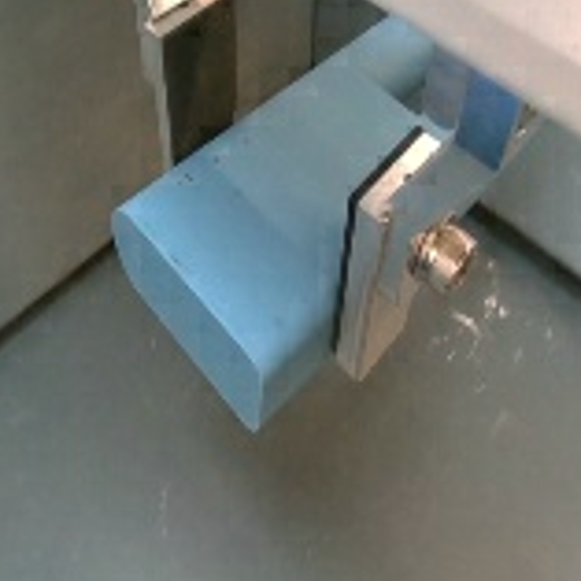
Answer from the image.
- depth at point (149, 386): 234 mm.
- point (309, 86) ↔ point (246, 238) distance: 48 mm.
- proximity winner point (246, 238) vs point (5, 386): Point (246, 238).
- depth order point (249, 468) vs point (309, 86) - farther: Point (249, 468).
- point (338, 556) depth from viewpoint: 204 mm.
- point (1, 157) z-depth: 235 mm.
